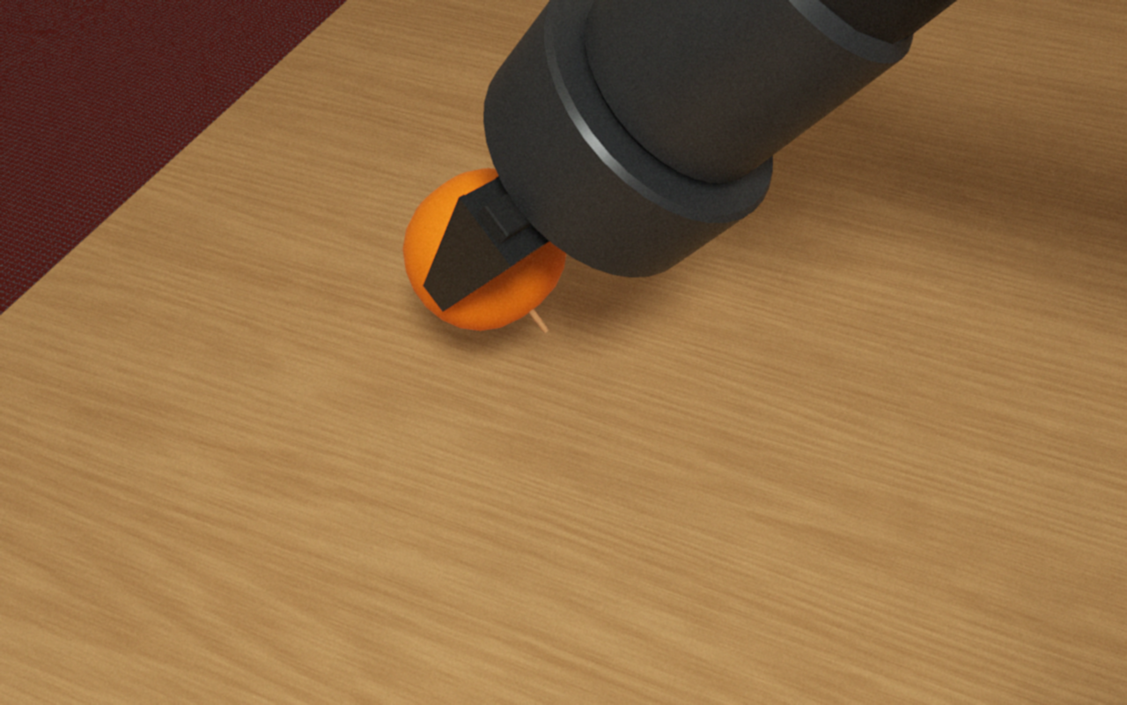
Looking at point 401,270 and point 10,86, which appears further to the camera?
point 10,86

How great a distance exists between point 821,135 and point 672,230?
0.337 metres

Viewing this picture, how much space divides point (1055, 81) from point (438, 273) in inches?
19.92

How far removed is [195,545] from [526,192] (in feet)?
0.686

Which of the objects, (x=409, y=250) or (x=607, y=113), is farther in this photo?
(x=409, y=250)

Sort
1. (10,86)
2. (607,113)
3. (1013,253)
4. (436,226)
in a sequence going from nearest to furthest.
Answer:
1. (607,113)
2. (436,226)
3. (1013,253)
4. (10,86)

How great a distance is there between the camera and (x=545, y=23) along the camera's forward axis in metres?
0.204

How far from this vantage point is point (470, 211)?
22.2 centimetres

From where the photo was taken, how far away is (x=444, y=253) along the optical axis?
9.86 inches

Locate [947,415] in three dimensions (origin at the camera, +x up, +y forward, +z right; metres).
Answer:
(-0.029, 0.367, 0.179)

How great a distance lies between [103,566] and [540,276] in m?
0.207

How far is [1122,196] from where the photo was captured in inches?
18.55

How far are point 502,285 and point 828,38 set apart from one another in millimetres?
143

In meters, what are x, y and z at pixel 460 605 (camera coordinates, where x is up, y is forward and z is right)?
(-0.098, 0.304, -0.040)

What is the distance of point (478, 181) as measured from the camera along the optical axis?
0.919ft

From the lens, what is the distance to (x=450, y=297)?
0.877 feet

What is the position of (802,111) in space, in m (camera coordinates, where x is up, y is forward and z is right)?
(0.057, 0.185, 0.056)

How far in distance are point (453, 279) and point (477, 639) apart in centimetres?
13.7

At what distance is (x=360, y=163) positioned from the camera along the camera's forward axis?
471mm

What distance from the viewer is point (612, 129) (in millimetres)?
200

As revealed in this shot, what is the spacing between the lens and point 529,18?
1.910ft

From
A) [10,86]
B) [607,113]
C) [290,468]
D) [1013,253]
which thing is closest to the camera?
[607,113]
